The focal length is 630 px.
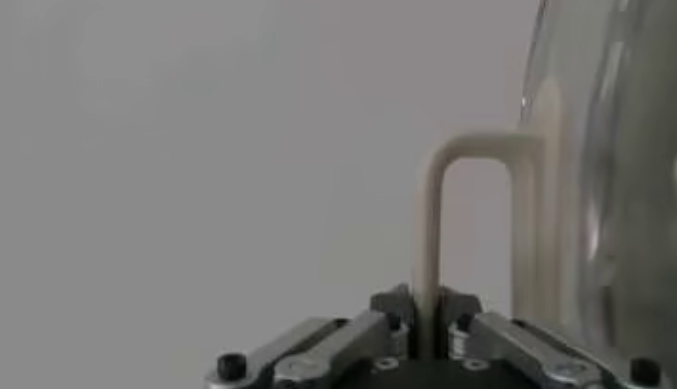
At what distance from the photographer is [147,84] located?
1.739 feet

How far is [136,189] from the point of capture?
524mm

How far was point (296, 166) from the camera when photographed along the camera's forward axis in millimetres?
518

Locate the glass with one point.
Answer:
(651,84)

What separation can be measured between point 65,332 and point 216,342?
119mm

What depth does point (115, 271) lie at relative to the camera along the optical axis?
52.0 cm

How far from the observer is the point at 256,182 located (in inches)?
20.44

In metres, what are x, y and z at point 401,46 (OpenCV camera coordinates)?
(0.054, -0.125, 0.523)

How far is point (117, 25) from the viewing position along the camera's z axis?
0.54m

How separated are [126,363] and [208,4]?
298 millimetres

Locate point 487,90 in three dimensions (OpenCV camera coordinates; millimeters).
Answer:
(126, -87, 517)

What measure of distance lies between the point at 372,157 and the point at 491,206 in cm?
10.6

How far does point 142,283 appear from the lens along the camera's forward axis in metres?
0.52

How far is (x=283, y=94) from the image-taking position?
0.52 m

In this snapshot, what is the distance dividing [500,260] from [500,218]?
34 millimetres
